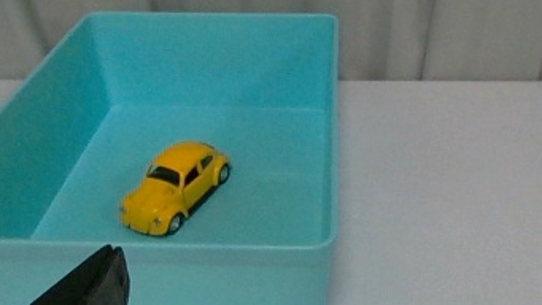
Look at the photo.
> What's the end-to-end length of the toy seen at (186,172)?
A. 15 cm
B. 9 cm
C. 5 cm
D. 3 cm
B
> Calculate the distance from the teal box seen at (134,83) to the toy seen at (186,172).
A. 53 cm
B. 31 cm
C. 89 cm
D. 19 cm
D
> Determine whether the toy seen at (186,172) is wider than 8 cm.
A. Yes
B. No
B
> Which one is deeper in the image, the toy seen at (186,172) or the teal box?
A. the toy
B. the teal box
B
